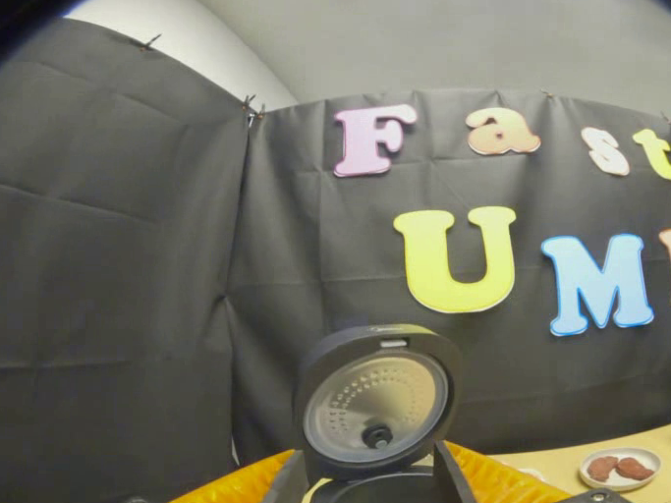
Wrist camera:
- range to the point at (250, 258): 1007 mm
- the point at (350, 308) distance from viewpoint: 871 mm
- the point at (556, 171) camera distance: 831 mm
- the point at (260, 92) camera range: 2444 mm
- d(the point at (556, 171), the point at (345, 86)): 2720 mm
